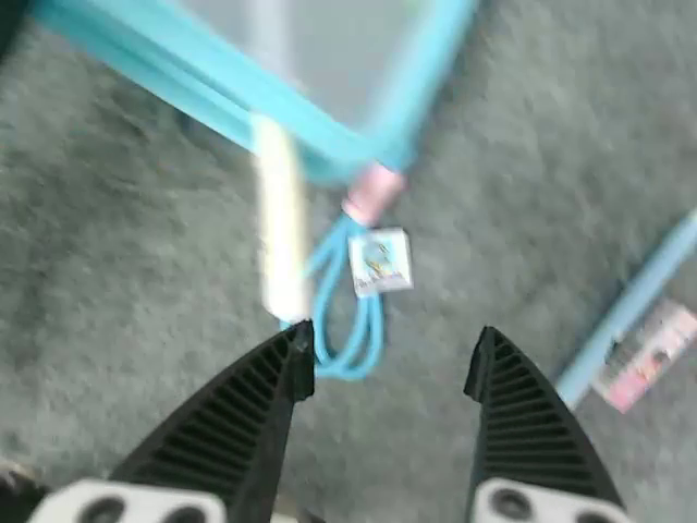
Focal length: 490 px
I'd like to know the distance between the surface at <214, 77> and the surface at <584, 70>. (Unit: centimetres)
16.9 centimetres.
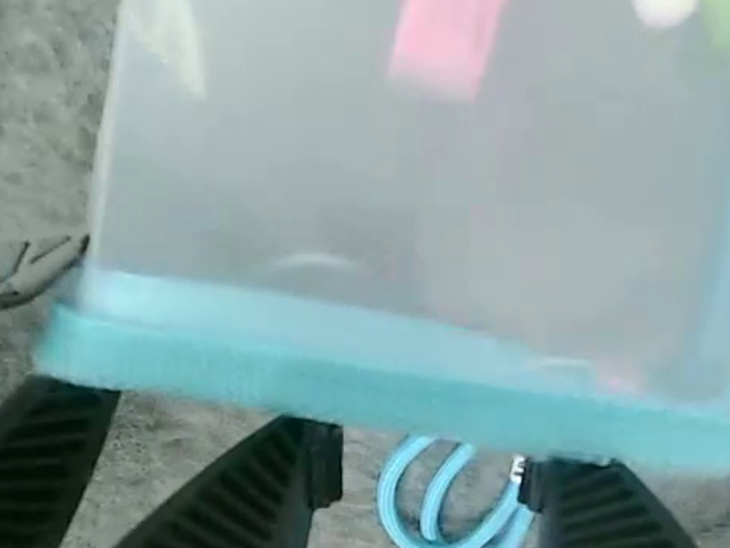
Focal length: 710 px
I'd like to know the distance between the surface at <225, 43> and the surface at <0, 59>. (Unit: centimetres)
7.0 centimetres.
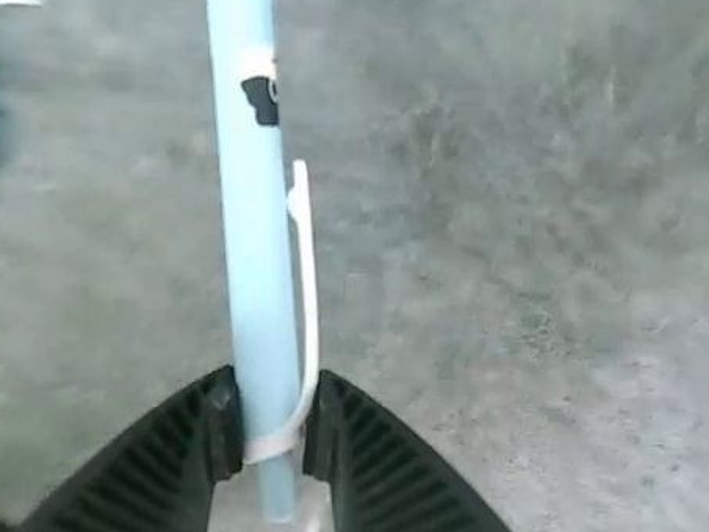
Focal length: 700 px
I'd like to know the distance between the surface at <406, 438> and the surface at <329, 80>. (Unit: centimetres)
9.9 centimetres.
